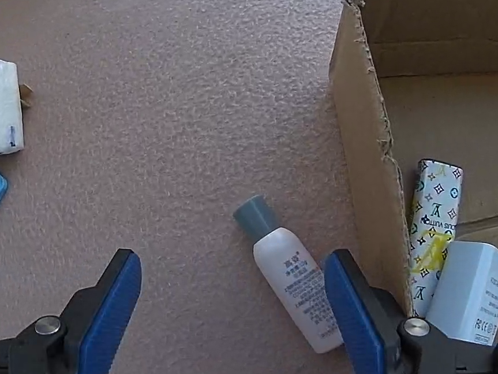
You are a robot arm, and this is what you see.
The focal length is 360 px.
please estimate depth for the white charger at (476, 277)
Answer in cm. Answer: Around 11.5 centimetres.
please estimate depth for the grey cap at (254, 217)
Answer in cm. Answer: Around 14.6 centimetres.
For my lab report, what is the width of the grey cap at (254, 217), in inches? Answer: Around 0.6 inches.
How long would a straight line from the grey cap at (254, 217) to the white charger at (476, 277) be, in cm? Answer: Around 9.8 centimetres.
